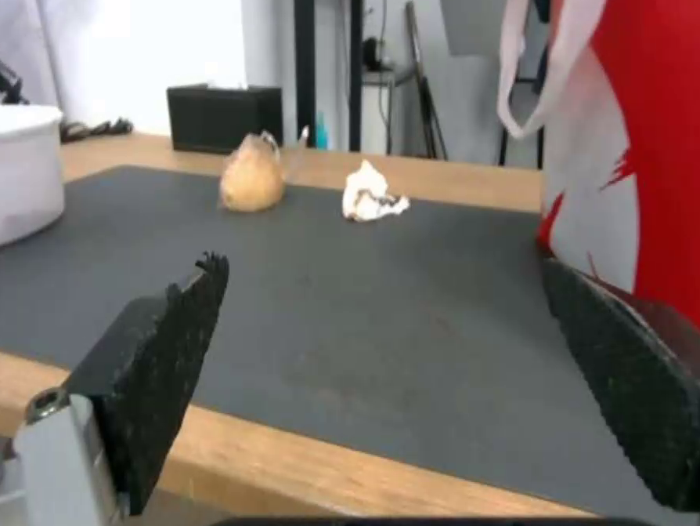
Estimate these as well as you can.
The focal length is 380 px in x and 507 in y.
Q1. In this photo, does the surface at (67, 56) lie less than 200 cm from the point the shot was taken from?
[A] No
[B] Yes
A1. [B]

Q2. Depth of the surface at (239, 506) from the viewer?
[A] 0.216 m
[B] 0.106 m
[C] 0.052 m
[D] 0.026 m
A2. [A]

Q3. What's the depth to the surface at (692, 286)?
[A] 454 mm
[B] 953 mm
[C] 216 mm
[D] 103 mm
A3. [C]

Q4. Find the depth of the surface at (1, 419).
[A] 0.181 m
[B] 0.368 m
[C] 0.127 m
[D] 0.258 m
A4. [D]

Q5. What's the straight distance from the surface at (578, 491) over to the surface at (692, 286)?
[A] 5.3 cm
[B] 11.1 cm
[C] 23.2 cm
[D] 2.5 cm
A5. [B]

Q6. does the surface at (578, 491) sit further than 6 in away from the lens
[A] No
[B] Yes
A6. [B]

